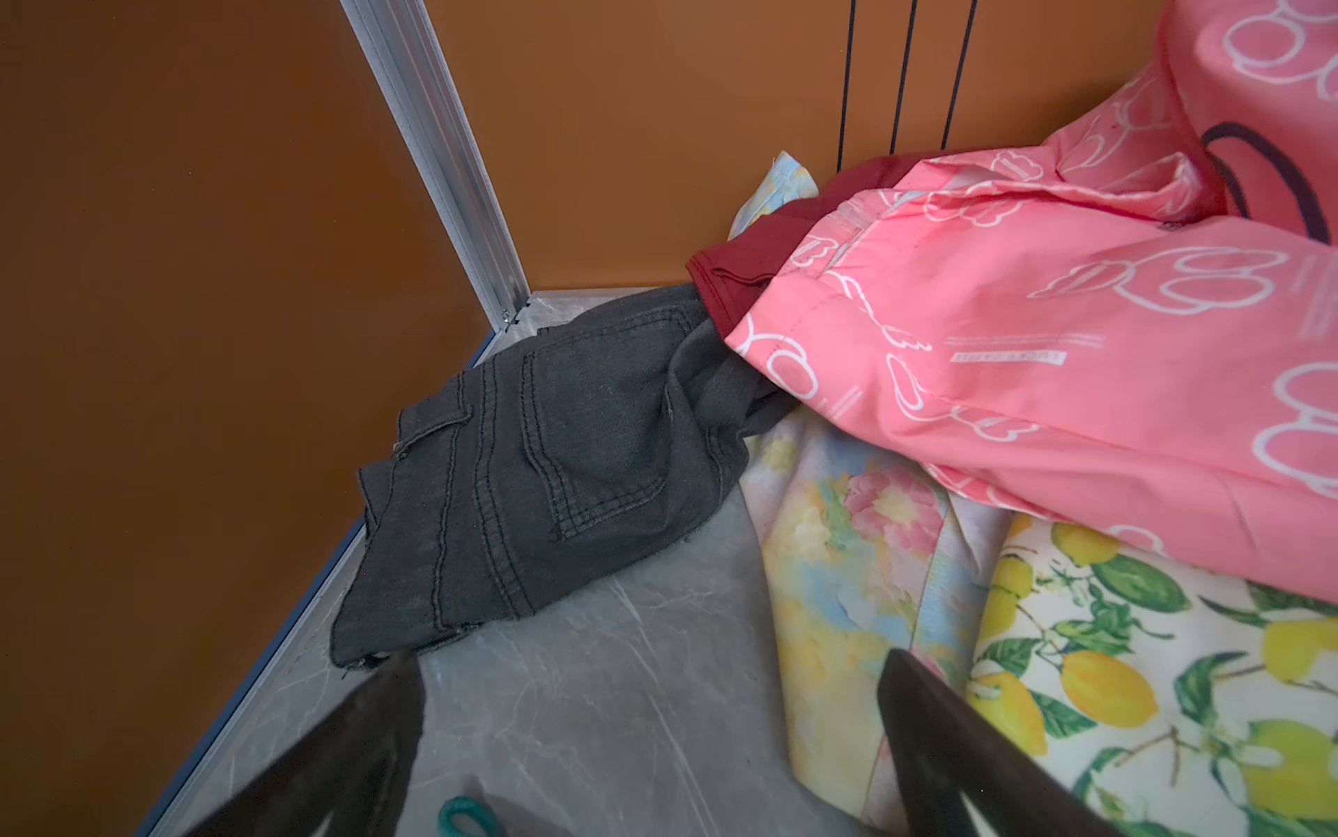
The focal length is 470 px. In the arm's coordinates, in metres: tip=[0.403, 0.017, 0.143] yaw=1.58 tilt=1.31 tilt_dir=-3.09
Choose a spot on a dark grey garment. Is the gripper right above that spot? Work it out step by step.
Dark grey garment: pixel (573, 451)
Where the gripper would land: (706, 818)
Error right in the image ~ -0.057 m
Error up in the image ~ 0.147 m
Image right, in the arm's axes = (cos(yaw), sin(yaw)) = (cos(1.58), sin(1.58)) = (-0.009, 1.000)
Image up, in the arm's axes = (-sin(yaw), cos(yaw)) = (-1.000, -0.009)
Move = error right * image right + error up * image up = -0.057 * (-0.009, 1.000) + 0.147 * (-1.000, -0.009) = (-0.146, -0.058) m
Goal = tip + move = (0.403, 0.017) + (-0.146, -0.058) = (0.257, -0.041) m
Distance to move = sqrt((-0.146)**2 + (-0.058)**2) = 0.157 m
Lined up (within 0.02 m)? 0.157 >= 0.02, so no
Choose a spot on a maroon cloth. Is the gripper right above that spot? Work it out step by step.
Maroon cloth: pixel (732, 268)
Where the gripper would land: (706, 818)
Error right in the image ~ 0.046 m
Error up in the image ~ 0.228 m
Image right, in the arm's axes = (cos(yaw), sin(yaw)) = (cos(1.58), sin(1.58)) = (-0.009, 1.000)
Image up, in the arm's axes = (-sin(yaw), cos(yaw)) = (-1.000, -0.009)
Move = error right * image right + error up * image up = 0.046 * (-0.009, 1.000) + 0.228 * (-1.000, -0.009) = (-0.228, 0.044) m
Goal = tip + move = (0.403, 0.017) + (-0.228, 0.044) = (0.175, 0.061) m
Distance to move = sqrt((-0.228)**2 + 0.044**2) = 0.232 m
Lined up (within 0.02 m)? 0.232 >= 0.02, so no
